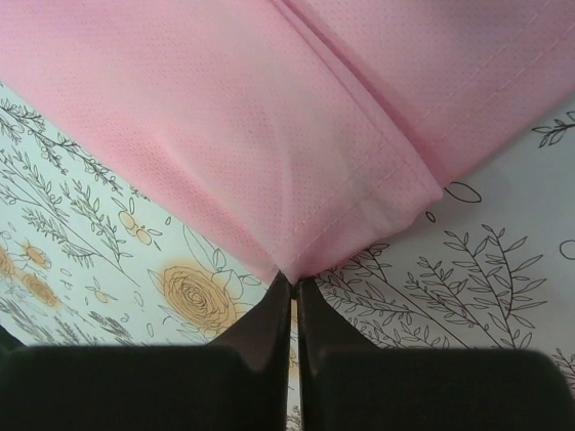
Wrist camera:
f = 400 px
(1) Based on this photo, what's the distance between the surface at (366, 198) and the surface at (433, 108)? Round it. Answer in a sentence.
Solution: The 3D distance between the surface at (366, 198) and the surface at (433, 108) comes to 0.03 m.
(2) Find the depth of the surface at (357, 74). Round it. Answer in a sentence.
Solution: The distance between the camera and the surface at (357, 74) comes out to 0.10 m.
(3) How much distance separates the camera from the surface at (366, 198)? Round it. Answer in a sentence.
Solution: The distance between the camera and the surface at (366, 198) comes out to 0.11 m.
(4) Compare the surface at (257, 194) with the surface at (433, 108): which one is closer to the camera? Answer in a sentence.
Solution: Checking the surface at (257, 194) against the surface at (433, 108), the one with less depth is the surface at (433, 108).
(5) Let me know the depth of the surface at (421, 24). Round it. Answer in a sentence.
Solution: The surface at (421, 24) lies at roughly 0.09 m from the camera.
